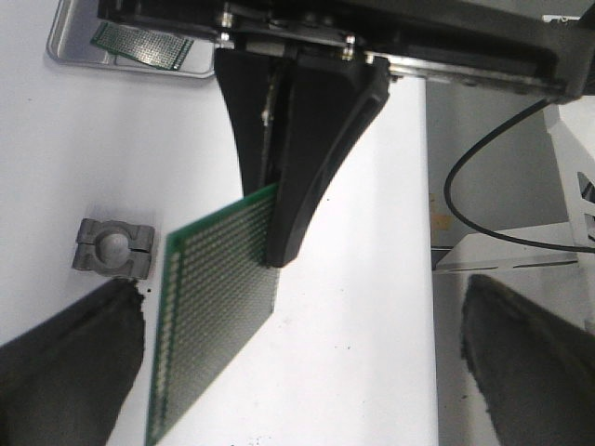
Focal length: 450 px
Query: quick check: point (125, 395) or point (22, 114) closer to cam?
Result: point (125, 395)
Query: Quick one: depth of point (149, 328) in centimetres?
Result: around 32.8 centimeters
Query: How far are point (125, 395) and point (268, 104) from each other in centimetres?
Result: around 8.5 centimeters
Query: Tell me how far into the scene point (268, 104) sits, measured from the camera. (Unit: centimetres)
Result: around 13.6 centimeters
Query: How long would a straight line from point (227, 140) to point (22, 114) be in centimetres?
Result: around 16.5 centimeters
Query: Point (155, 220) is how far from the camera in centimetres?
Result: around 35.2 centimeters
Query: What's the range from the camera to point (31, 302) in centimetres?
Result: around 32.8 centimeters
